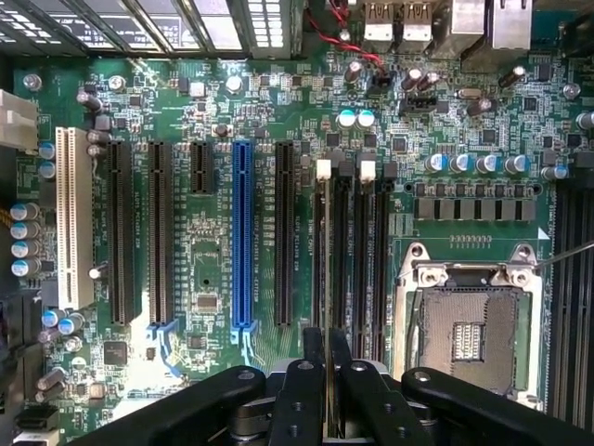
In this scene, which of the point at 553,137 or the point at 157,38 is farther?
the point at 553,137

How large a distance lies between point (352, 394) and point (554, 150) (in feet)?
0.558

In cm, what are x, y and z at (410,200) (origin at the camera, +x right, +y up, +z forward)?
(5.8, 1.4, 18.6)

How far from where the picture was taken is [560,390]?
190 mm

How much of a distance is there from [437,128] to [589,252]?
0.101m

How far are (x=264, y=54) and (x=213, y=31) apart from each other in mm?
28

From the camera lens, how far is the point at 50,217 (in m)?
0.183

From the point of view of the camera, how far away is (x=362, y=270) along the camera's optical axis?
0.185 meters

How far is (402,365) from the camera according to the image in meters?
0.188

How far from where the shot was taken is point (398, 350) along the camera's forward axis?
0.616 ft

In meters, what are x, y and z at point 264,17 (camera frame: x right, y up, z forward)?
(-0.013, 0.083, 0.143)

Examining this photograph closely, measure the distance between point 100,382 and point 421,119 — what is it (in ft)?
0.701

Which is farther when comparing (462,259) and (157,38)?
(462,259)

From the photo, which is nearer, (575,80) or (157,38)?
(157,38)

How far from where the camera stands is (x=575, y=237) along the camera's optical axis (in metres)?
0.185

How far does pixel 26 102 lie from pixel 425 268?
21.0cm

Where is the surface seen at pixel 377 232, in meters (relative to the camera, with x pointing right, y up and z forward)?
(0.041, -0.003, 0.184)

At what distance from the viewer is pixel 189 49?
0.174 meters

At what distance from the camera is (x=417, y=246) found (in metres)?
0.186

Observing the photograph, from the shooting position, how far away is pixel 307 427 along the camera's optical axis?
0.250 feet

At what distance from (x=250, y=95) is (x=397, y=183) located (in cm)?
8.7
